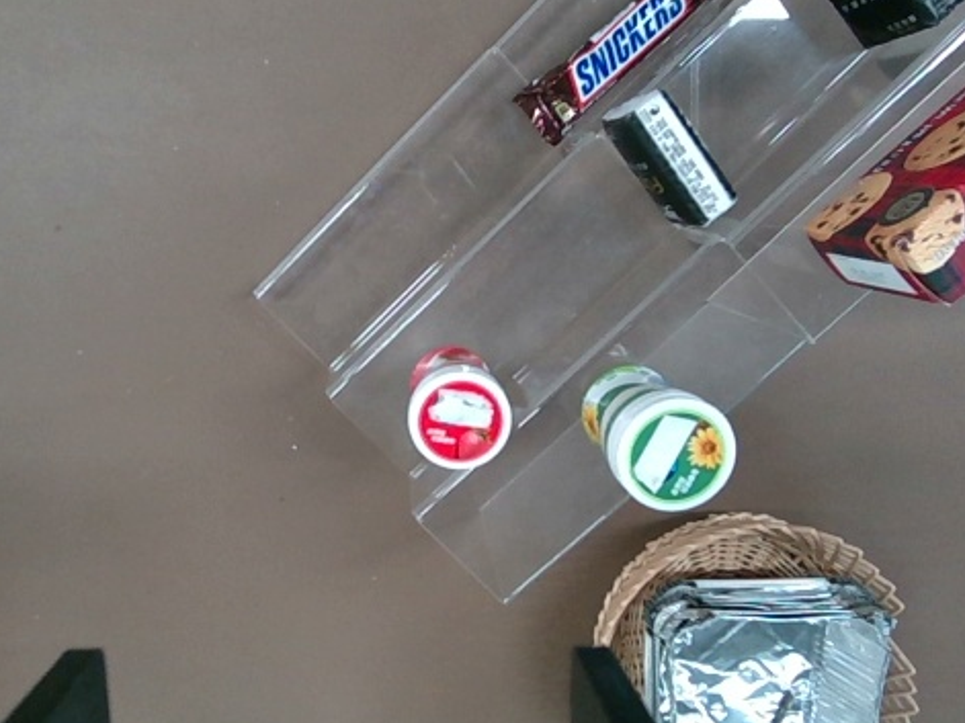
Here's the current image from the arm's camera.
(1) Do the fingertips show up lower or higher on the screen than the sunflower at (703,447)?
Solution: lower
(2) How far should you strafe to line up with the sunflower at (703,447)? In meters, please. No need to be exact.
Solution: right: 0.15
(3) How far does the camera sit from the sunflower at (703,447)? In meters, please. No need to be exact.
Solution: 0.36
